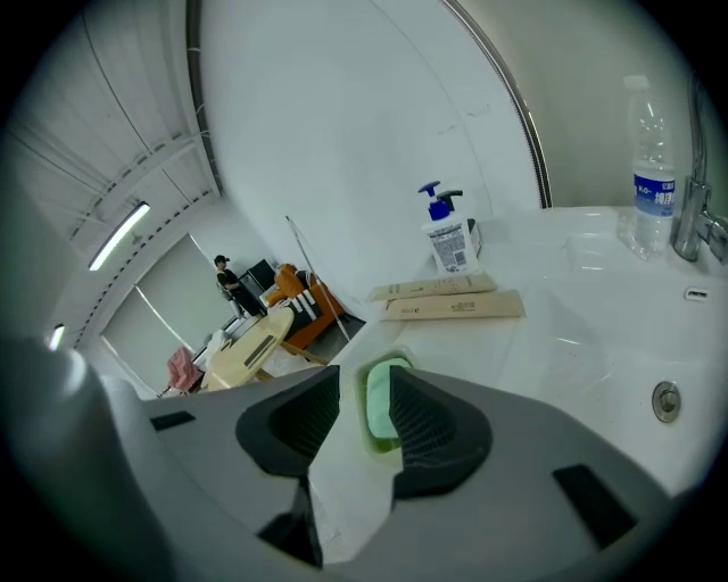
* **depth of the surface at (205, 288):** 2.8 m
* **depth to the surface at (237, 246):** 2.9 m
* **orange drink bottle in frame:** nope
* **3D distance between the pump bottle at (446, 240) and the surface at (286, 367):** 2.0 m
